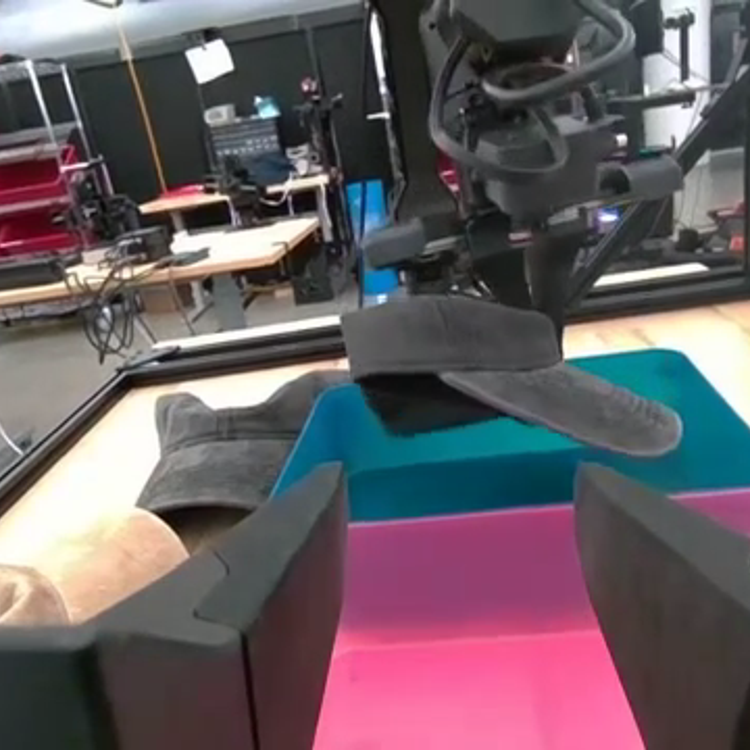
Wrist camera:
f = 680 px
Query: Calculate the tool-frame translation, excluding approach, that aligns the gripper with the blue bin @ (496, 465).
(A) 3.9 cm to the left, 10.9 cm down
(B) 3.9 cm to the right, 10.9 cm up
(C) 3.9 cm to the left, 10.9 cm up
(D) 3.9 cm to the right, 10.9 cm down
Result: (D)
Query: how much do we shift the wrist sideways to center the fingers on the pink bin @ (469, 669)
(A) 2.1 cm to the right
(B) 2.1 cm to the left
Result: (A)
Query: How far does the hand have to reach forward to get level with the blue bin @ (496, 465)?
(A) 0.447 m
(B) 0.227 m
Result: (B)
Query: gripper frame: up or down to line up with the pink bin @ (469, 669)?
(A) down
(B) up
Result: (A)
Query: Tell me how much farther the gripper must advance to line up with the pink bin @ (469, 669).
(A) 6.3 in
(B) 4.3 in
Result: (A)
